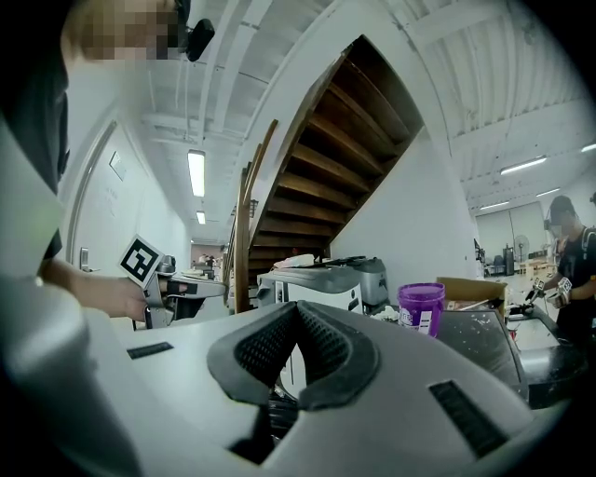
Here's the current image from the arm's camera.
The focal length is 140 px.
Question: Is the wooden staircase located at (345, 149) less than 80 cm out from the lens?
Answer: No.

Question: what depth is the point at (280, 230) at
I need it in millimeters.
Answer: 1616 mm.

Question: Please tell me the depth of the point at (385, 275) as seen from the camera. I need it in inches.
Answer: 50.5 in.

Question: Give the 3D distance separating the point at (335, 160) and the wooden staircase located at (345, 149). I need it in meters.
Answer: 0.173 m.

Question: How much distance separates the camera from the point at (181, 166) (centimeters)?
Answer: 171.1 cm.

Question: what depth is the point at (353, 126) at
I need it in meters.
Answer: 1.012 m.

